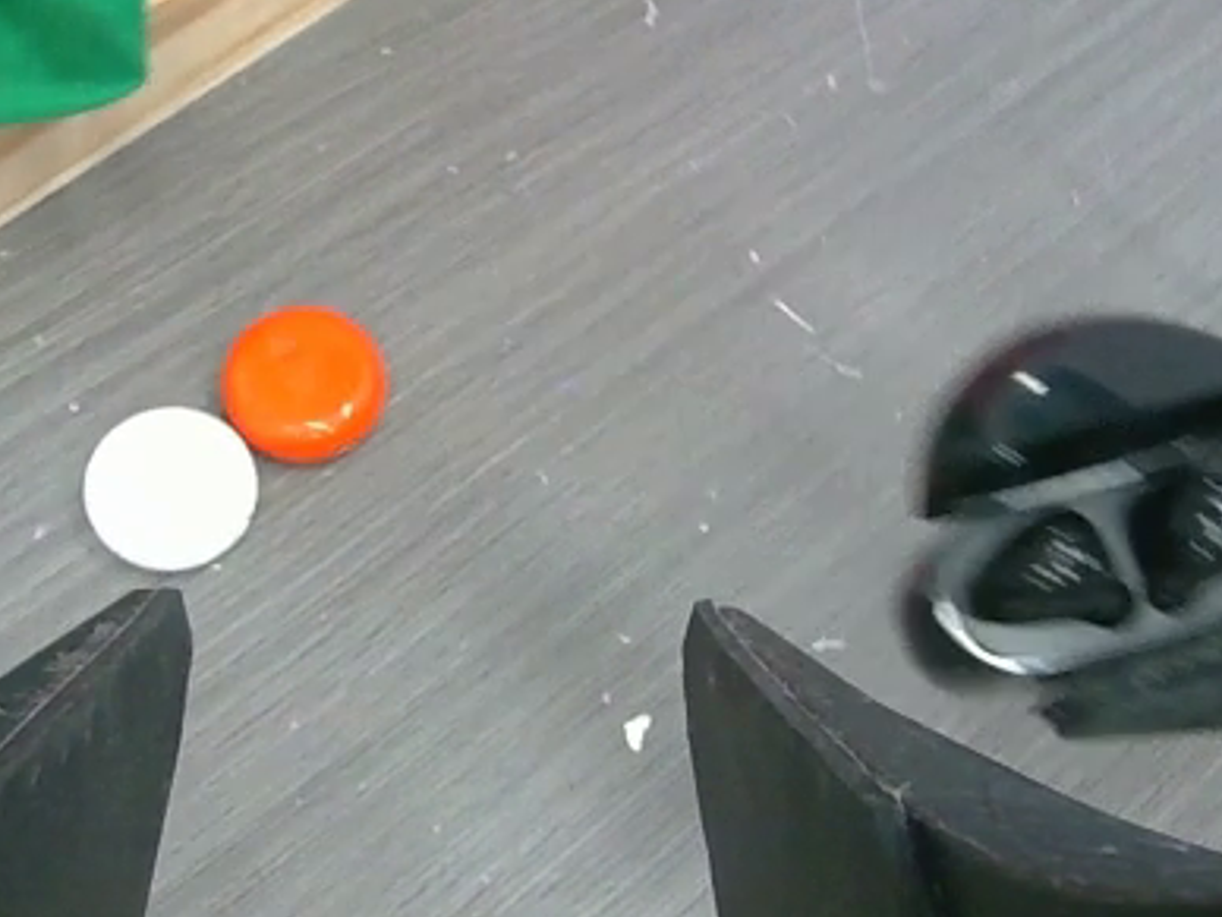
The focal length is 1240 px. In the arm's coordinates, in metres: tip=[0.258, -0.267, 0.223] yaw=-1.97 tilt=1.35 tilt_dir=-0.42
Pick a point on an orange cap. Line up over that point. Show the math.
Orange cap: at (303, 373)
Spot straight below the gripper: (386, 886)
Gap right in the picture ≈ -0.028 m
Gap up in the picture ≈ 0.142 m
Picture right, in the arm's axes = (cos(yaw), sin(yaw)) = (cos(-1.97), sin(-1.97)) = (-0.389, -0.921)
Picture up, in the arm's axes = (-sin(yaw), cos(yaw)) = (0.921, -0.389)
Move = gap right × picture right + gap up × picture up = -0.028 × (-0.389, -0.921) + 0.142 × (0.921, -0.389) = (0.142, -0.029) m
Goal = tip + move = (0.258, -0.267) + (0.142, -0.029) = (0.400, -0.296) m
Distance to move = √(0.142² + (-0.029)²) = 0.145 m
Lined up to begin with (within 0.02 m)? 0.145 ≥ 0.02, so no
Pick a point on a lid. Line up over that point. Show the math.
Lid: at (171, 483)
Spot straight below the gripper: (386, 886)
Gap right in the picture ≈ -0.065 m
Gap up in the picture ≈ 0.108 m
Picture right, in the arm's axes = (cos(yaw), sin(yaw)) = (cos(-1.97), sin(-1.97)) = (-0.389, -0.921)
Picture up, in the arm's axes = (-sin(yaw), cos(yaw)) = (0.921, -0.389)
Move = gap right × picture right + gap up × picture up = -0.065 × (-0.389, -0.921) + 0.108 × (0.921, -0.389) = (0.125, 0.018) m
Goal = tip + move = (0.258, -0.267) + (0.125, 0.018) = (0.383, -0.249) m
Distance to move = √(0.125² + 0.018²) = 0.126 m
Lined up to begin with (within 0.02 m)? 0.126 ≥ 0.02, so no
